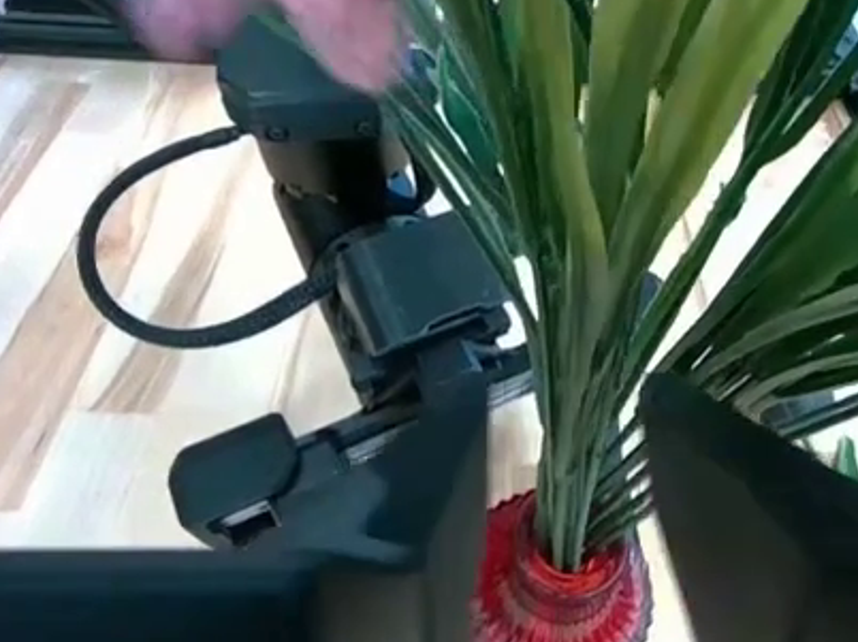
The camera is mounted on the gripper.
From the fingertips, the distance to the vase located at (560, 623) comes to 3.9 inches.
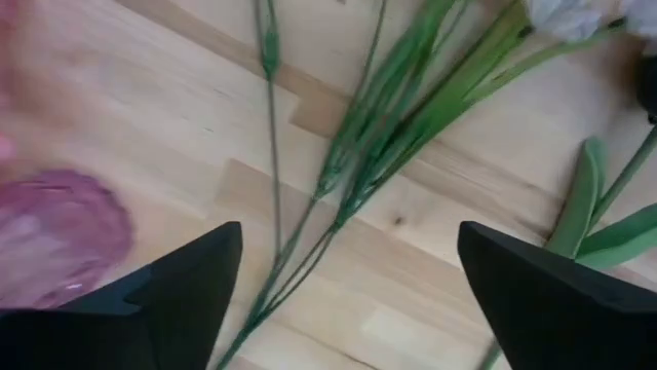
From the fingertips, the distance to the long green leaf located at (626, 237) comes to 5.3 inches.
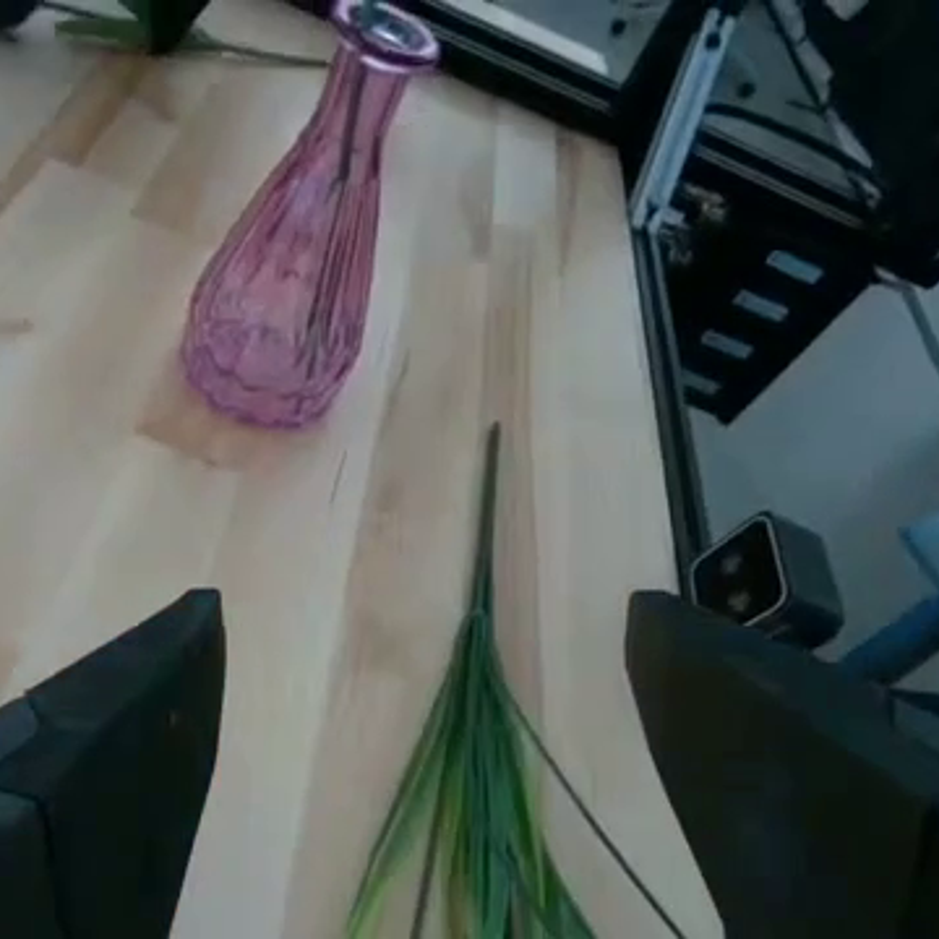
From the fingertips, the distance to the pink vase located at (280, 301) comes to 8.1 inches.
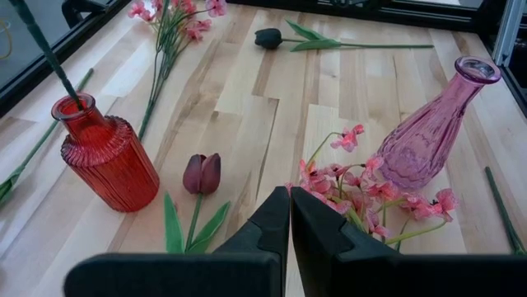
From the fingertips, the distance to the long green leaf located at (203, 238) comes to 7.2 inches.
